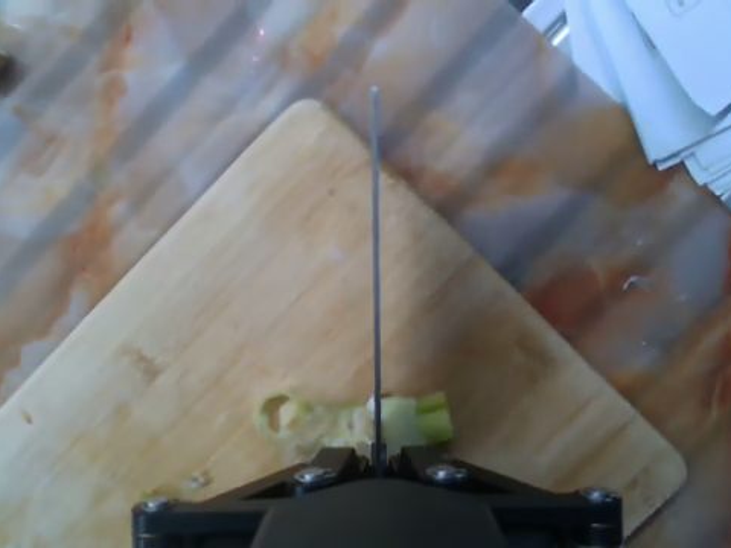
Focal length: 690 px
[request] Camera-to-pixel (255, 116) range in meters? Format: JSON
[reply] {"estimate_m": 0.299}
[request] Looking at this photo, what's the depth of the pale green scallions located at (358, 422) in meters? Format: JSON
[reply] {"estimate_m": 0.297}
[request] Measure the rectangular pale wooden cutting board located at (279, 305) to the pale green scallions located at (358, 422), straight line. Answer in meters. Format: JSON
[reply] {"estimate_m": 0.061}
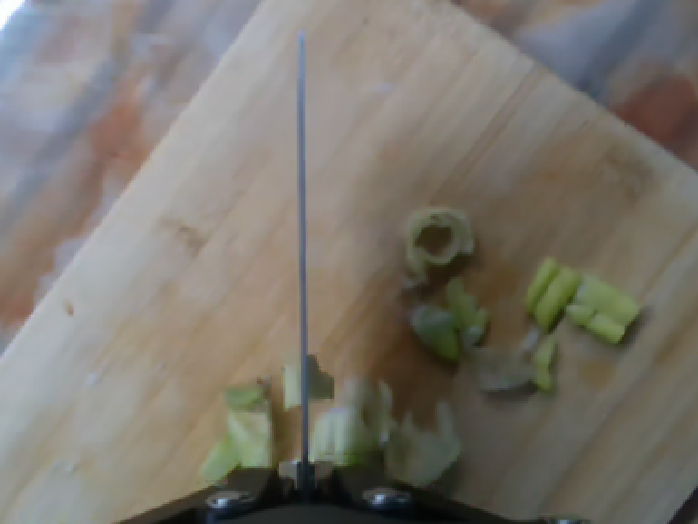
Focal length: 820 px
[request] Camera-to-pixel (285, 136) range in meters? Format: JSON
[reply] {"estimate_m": 0.308}
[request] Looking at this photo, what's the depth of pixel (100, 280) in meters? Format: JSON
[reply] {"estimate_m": 0.312}
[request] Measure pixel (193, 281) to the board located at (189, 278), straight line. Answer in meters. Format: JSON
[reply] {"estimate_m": 0.002}
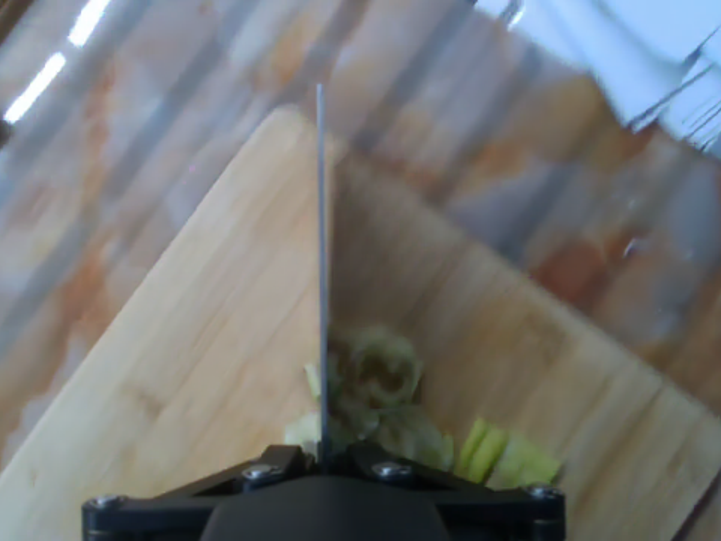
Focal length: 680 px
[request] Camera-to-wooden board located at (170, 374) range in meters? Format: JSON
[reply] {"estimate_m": 0.276}
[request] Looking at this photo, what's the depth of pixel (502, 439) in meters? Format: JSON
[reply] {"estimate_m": 0.274}
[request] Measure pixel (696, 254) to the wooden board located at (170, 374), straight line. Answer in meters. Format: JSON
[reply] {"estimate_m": 0.229}
